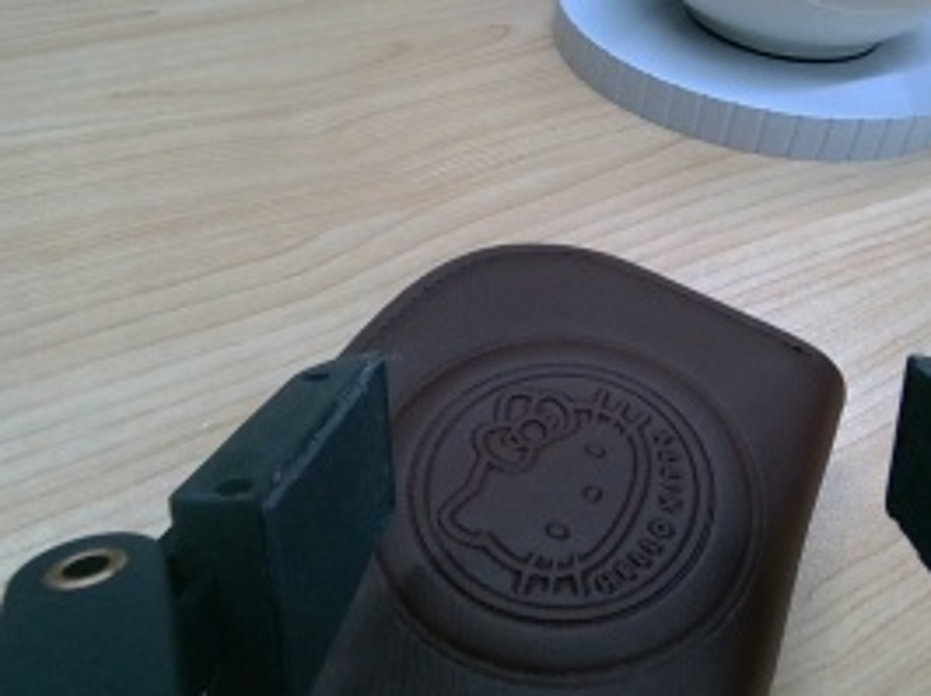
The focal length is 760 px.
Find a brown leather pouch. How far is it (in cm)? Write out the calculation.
Location: (614, 417)
Edge pixels: (399, 501), (785, 601)
Size in pixels = √((785 - 399)² + (601 - 501)²) = 399 px
Real size ≈ 6.2 cm
Distance from the camera = focal length × real size / size in pixels = 760 × 6.2 / 399 = 11.8 cm
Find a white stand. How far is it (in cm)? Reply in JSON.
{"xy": [883, 106], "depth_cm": 24.9}
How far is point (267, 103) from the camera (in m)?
0.245
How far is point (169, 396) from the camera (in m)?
0.163
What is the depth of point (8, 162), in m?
0.213
